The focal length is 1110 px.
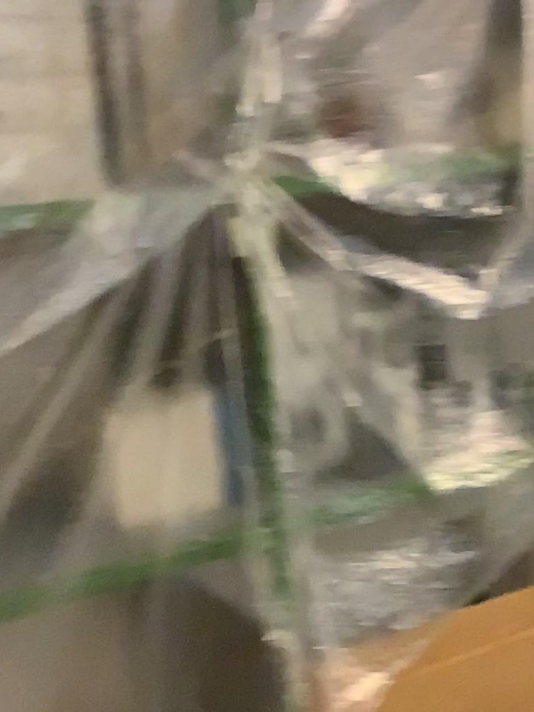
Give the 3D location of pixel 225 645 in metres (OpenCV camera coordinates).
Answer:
(-0.08, 0.55, 2.09)

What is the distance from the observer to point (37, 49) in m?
1.86

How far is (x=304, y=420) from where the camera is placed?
2.14 m

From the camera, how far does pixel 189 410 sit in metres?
2.09

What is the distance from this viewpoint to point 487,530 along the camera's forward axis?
2.30m

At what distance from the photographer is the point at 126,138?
6.46ft

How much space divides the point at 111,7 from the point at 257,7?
0.81 ft

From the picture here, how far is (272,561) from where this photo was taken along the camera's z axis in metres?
2.09

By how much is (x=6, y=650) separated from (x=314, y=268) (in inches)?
34.2

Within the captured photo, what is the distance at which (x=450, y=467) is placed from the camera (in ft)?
7.92

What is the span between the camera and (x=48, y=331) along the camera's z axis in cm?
182

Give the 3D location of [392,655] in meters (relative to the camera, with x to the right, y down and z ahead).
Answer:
(0.26, 0.62, 2.27)

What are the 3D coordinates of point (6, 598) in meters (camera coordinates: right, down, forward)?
(-0.43, 0.40, 1.80)

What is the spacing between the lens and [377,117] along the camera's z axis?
210 centimetres
